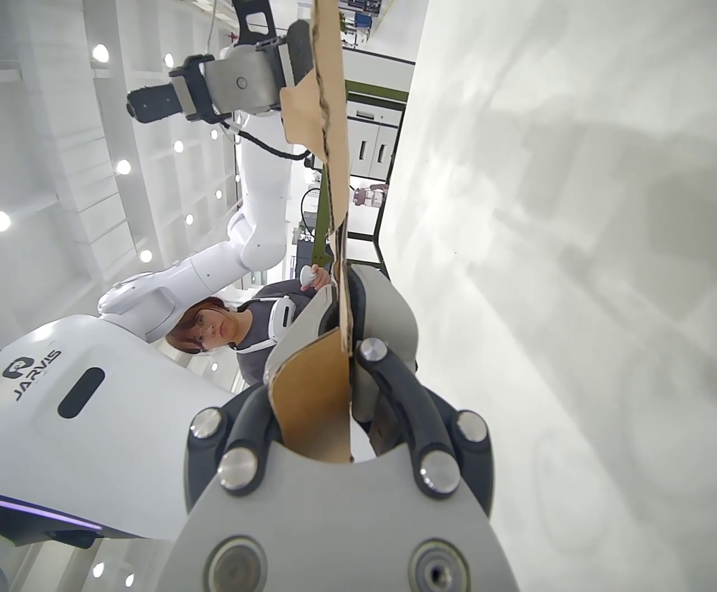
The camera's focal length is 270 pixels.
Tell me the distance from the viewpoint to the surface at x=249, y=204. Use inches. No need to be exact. 19 inches
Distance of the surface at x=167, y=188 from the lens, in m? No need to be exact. 5.20 meters
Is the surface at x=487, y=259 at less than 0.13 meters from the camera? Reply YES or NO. NO
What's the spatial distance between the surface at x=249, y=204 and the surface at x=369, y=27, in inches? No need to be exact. 246 inches
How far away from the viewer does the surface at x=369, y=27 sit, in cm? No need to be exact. 466 centimeters
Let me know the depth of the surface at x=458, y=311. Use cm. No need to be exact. 31 centimeters
